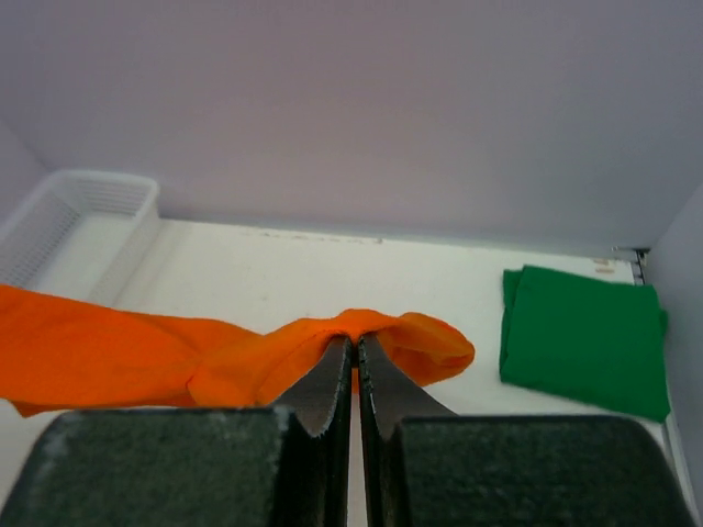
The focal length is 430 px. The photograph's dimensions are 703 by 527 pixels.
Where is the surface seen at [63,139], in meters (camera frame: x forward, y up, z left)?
(0.807, 0.247, 0.562)

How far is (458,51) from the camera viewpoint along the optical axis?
54.0cm

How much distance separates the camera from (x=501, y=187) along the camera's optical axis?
708 millimetres

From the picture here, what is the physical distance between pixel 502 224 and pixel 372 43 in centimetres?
39.1

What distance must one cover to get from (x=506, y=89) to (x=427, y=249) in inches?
12.54

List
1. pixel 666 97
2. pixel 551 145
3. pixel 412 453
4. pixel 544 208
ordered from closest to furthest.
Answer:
pixel 412 453, pixel 666 97, pixel 551 145, pixel 544 208

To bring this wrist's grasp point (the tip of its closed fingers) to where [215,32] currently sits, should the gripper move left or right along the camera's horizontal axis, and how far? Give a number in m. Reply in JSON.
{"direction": "left", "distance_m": 0.193}

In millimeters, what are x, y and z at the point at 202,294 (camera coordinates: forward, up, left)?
(797, -45, 291)

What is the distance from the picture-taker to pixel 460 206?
2.502 feet

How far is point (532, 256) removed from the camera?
0.784 meters

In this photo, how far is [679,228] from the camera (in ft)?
2.246

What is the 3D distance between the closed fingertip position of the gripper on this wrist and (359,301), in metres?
0.608

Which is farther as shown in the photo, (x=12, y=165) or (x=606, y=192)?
(x=12, y=165)

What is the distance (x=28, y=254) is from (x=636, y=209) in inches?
43.99

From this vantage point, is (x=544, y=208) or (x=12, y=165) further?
(x=12, y=165)

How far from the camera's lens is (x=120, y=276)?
0.801 m

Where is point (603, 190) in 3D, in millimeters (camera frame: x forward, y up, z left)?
(678, 127, -385)

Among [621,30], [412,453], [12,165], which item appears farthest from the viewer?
[12,165]

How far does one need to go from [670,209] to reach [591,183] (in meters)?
0.141

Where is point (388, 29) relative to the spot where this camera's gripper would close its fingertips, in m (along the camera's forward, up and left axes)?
(0.384, 0.318, -0.036)

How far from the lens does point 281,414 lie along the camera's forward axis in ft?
0.112

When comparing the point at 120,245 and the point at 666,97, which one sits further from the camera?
the point at 120,245

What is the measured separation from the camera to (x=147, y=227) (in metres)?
0.842

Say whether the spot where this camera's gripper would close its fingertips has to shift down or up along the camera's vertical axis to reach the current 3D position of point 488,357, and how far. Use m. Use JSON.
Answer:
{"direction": "down", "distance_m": 0.118}

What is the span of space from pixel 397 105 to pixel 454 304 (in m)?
0.334

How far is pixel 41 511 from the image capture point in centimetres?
2.9

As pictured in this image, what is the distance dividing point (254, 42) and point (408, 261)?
431mm
